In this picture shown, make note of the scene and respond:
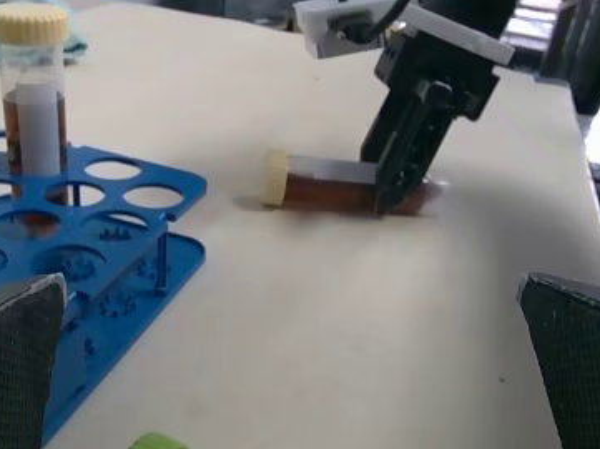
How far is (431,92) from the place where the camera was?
0.359m

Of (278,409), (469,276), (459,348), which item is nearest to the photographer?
(278,409)

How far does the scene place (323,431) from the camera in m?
0.239

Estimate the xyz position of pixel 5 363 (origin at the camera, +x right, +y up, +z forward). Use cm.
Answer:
(-3.5, -1.7, 7.5)

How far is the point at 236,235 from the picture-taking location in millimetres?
361

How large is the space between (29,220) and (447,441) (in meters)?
0.187

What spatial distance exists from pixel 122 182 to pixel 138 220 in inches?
1.31

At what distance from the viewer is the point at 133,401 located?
238 millimetres

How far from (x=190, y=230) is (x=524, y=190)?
0.249 m

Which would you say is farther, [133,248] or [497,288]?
[497,288]

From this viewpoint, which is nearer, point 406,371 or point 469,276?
point 406,371

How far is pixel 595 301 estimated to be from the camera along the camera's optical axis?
8.4 centimetres

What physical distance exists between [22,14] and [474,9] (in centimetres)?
23.4

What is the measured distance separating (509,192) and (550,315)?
0.393m

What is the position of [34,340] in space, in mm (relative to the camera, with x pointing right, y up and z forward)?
(-36, -16, 84)

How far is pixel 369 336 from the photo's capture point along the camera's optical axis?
0.297 meters

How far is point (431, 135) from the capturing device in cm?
37.7

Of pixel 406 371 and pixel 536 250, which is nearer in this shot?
pixel 406 371

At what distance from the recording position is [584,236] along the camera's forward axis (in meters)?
0.423

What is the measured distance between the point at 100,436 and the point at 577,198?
14.93 inches

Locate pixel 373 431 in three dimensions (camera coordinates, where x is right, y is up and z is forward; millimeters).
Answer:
(27, -77, 244)

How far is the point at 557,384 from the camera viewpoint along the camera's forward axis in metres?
0.092

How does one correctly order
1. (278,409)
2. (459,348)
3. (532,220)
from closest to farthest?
1. (278,409)
2. (459,348)
3. (532,220)
